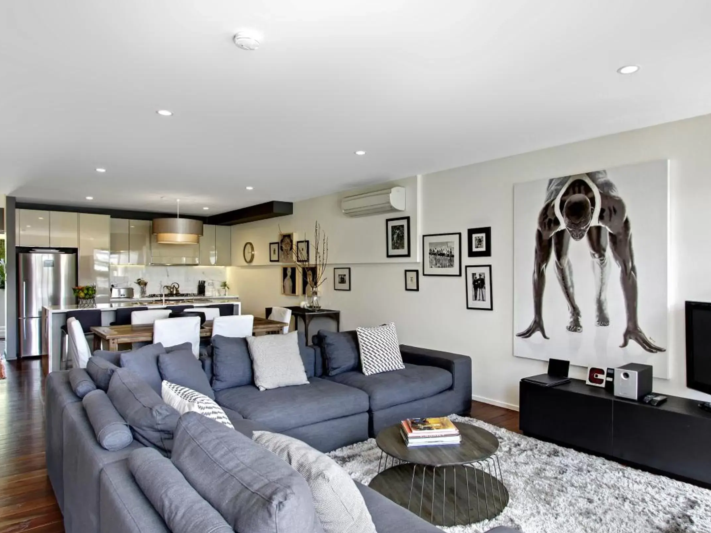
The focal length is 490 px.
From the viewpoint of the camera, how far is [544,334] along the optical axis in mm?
4358

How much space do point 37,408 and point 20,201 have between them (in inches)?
169

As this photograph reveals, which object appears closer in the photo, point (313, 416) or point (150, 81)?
point (150, 81)

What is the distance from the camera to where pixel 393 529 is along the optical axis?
1.70 m

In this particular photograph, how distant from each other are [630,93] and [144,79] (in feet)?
9.68

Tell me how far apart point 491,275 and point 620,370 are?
5.38 ft

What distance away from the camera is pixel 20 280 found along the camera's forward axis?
7.31m

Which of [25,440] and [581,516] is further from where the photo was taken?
[25,440]

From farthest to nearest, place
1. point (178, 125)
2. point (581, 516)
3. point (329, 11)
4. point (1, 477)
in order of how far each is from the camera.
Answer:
1. point (178, 125)
2. point (1, 477)
3. point (581, 516)
4. point (329, 11)

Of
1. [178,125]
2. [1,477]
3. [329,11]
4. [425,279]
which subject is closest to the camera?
[329,11]

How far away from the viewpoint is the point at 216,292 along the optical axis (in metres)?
9.85

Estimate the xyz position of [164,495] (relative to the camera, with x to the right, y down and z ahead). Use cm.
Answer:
(-54, 66, 138)

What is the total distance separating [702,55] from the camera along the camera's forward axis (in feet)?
8.41

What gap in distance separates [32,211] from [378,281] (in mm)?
5486

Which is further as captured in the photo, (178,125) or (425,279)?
(425,279)

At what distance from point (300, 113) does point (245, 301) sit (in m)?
6.32

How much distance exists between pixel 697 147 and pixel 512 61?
187cm

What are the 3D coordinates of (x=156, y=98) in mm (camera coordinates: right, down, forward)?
(-1264, -1070, 3183)

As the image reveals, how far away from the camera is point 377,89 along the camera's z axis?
3.02 meters

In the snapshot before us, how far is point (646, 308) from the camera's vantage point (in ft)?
12.1

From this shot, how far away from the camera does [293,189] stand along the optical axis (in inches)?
260

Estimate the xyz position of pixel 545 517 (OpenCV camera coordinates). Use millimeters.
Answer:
(1011, 1336, 2533)

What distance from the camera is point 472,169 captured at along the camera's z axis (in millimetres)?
5079
